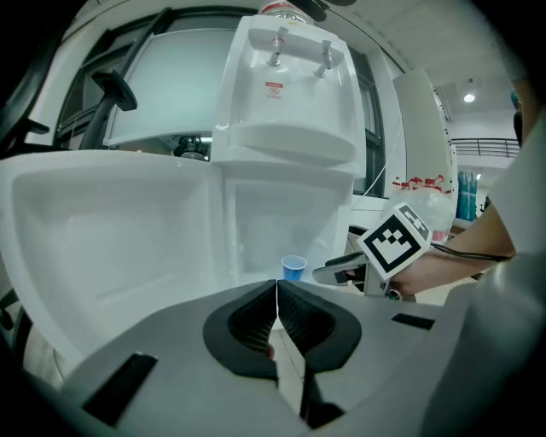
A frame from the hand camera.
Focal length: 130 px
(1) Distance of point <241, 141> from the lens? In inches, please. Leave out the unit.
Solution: 6.6
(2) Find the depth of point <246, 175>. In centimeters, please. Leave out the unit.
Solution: 22.2
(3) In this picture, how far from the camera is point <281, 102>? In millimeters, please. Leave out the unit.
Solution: 194
